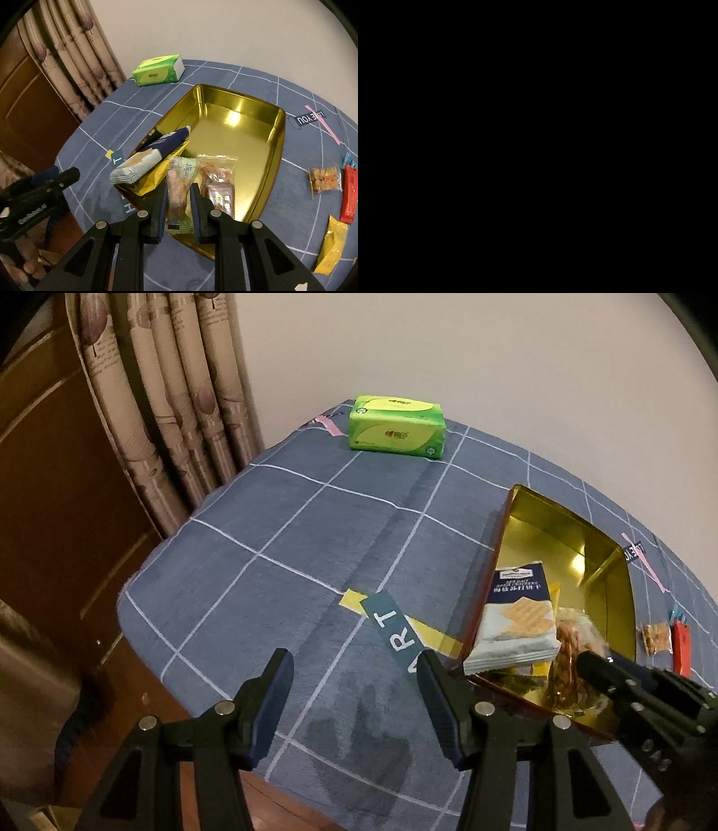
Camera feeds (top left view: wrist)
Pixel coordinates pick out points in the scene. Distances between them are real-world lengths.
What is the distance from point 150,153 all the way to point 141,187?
0.04 meters

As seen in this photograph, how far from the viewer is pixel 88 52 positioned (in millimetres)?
502

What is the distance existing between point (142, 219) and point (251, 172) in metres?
0.17

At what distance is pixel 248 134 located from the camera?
0.700 ft

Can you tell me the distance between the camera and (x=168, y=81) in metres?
0.35

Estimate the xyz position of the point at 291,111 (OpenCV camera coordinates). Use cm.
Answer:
(25.0, -9.0, 21.8)

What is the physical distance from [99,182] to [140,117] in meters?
0.16

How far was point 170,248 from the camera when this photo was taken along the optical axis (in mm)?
147

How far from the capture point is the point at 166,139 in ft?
0.58

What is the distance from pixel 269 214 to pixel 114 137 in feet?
1.05

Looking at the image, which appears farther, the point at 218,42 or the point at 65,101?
the point at 65,101

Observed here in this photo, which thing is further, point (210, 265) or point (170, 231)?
point (210, 265)

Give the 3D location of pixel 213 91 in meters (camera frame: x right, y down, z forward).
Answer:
(0.067, -0.115, 0.236)

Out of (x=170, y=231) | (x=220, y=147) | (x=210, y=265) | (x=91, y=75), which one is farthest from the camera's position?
(x=91, y=75)

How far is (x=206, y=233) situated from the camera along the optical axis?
0.214ft

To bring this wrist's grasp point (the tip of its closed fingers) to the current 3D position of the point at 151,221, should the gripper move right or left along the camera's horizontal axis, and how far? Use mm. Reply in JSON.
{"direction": "left", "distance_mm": 17}

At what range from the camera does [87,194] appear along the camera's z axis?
0.702 ft

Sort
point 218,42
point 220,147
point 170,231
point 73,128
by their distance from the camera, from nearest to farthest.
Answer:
point 170,231 → point 220,147 → point 218,42 → point 73,128

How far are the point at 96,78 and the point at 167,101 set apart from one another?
0.66 metres

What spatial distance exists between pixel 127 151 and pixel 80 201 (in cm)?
14.5

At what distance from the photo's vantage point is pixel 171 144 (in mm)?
168

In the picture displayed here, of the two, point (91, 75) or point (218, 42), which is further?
point (91, 75)

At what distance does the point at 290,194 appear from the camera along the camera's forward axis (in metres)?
0.14

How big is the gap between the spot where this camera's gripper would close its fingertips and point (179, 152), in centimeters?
5.4

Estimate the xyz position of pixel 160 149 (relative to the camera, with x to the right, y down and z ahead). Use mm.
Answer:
(-21, -3, 156)

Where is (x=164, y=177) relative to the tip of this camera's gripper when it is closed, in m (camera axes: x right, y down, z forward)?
(-0.017, -0.007, 0.027)

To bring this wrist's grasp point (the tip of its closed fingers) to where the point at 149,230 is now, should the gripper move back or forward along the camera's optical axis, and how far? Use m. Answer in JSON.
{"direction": "back", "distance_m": 0.060}
